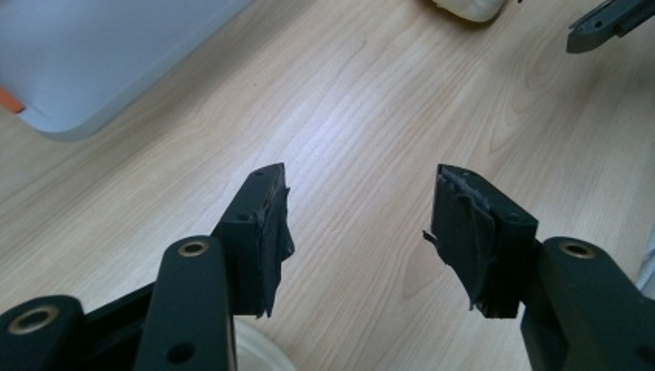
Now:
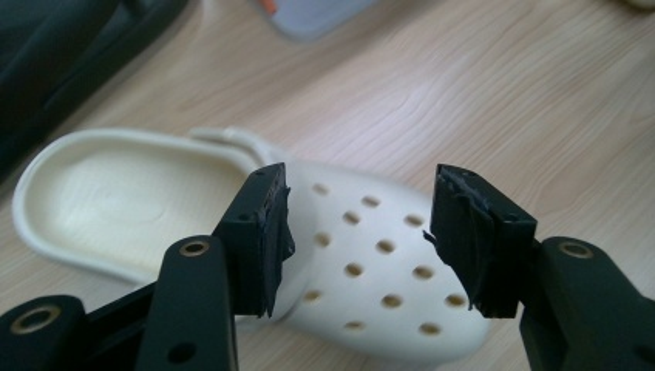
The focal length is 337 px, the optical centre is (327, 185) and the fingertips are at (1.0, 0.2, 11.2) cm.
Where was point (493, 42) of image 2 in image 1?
[326, 89]
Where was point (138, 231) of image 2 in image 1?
out of view
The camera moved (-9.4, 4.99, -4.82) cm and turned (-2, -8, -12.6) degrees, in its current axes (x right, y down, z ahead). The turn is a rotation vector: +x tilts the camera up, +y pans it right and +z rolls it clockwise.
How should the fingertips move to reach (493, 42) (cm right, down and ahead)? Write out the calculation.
Match in image 1: (326, 89)
Lens distortion: small
Corrected for the turn = (326, 89) rotated by (2, 8, 12.6) degrees = (396, 82)
Parallax in x = 396 − 493 = -97 px
Pixels from centre = 396 − 327 = 69 px
Depth = (focal length × move right − pixels from centre × move ahead) ÷ parallax = (337 × (-9.4) − 69 × (-4.82)) ÷ (-97) = (-3167.8 − (-332.58)) ÷ (-97) = -2835.22 ÷ (-97) = 29.2 cm
Right of the camera ≈ 14.6 cm
Down from the camera ≈ -12.6 cm
Offset = (right, down, depth) − fingertips = (14.6, -12.6, 29.2) − (1.0, 0.2, 11.2) = (13.6, -12.8, 18.0) cm
Between the fingers? no
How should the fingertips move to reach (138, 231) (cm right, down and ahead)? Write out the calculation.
Match in image 1: out of view, so can't triangulate
Estimated depth ≈ 19.9 cm
Right of the camera = (x − centre x) × depth ÷ focal length = (138 − 327) × 19.9 ÷ 337 = -11.2 cm
Down from the camera = (y − centre y) × depth ÷ focal length = (231 − 185) × 19.9 ÷ 337 = 2.7 cm
Offset = (right, down, depth) − fingertips = (-11.2, 2.7, 19.9) − (1.0, 0.2, 11.2) = (-12.2, 2.5, 8.7) cm
Between the fingers? no
